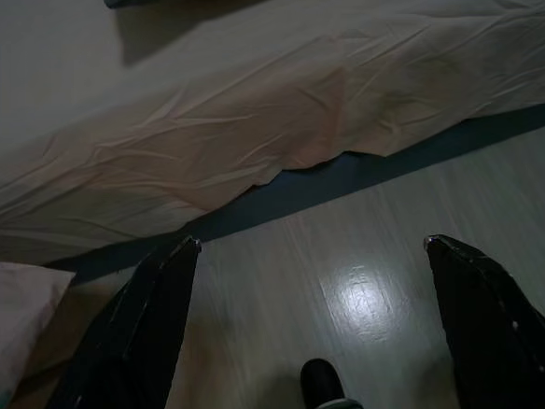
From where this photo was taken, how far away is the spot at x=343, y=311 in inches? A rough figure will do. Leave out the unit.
27
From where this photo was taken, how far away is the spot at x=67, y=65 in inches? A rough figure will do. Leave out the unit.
15
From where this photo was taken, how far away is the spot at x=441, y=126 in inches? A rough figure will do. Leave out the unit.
21
